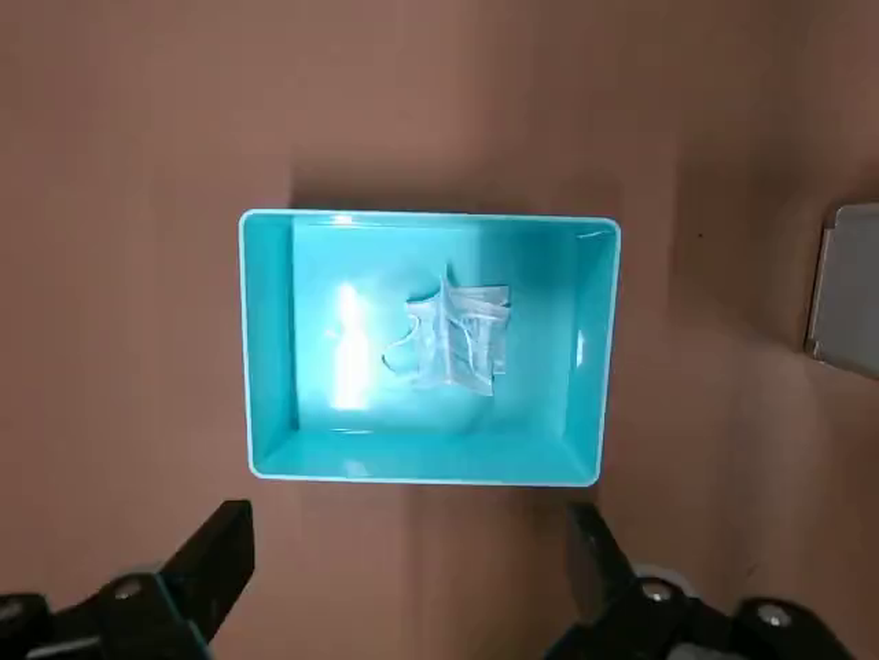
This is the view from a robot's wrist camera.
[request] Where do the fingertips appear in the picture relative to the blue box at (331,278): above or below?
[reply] below
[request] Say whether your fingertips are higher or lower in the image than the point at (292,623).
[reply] higher
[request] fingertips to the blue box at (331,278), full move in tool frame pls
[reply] 113 mm left, then 61 mm up, then 406 mm forward
